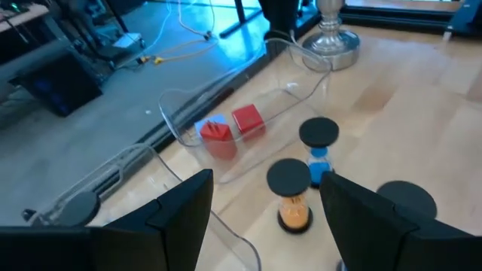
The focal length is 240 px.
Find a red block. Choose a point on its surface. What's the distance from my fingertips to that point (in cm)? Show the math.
Where the fingertips would meet: at (265, 180), depth ≈ 11.0 cm
Red block: at (248, 120), depth ≈ 43.6 cm
Ahead = object depth − fingertip depth = 43.6 − 11.0 = 32.6 cm
Right of the fingertips ≈ 0.0 cm
Down from the fingertips ≈ -5.0 cm
Total distance = √(ahead² + right² + down²) = √(32.6² + 0.0² + (-5.0)²) = 33.0 cm
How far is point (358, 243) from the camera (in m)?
0.076
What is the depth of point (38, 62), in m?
2.128
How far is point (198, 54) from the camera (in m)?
2.705
